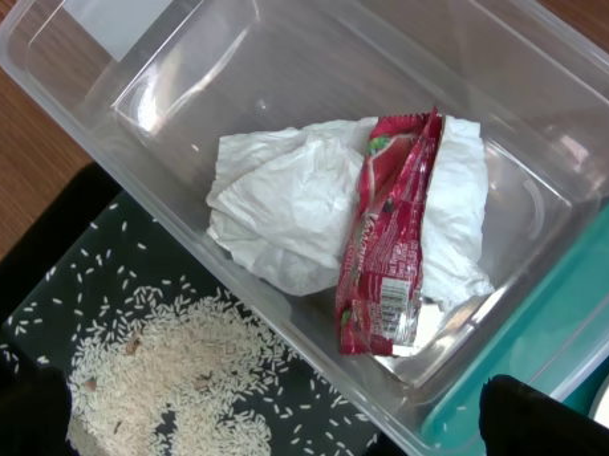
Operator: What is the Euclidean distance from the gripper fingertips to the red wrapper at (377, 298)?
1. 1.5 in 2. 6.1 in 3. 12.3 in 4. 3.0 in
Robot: 2
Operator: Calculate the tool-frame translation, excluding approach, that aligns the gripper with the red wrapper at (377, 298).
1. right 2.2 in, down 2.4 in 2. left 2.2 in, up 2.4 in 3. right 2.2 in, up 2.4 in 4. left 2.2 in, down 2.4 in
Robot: 1
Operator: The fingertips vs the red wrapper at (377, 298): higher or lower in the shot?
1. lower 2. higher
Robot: 1
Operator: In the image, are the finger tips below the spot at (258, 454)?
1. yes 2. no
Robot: 2
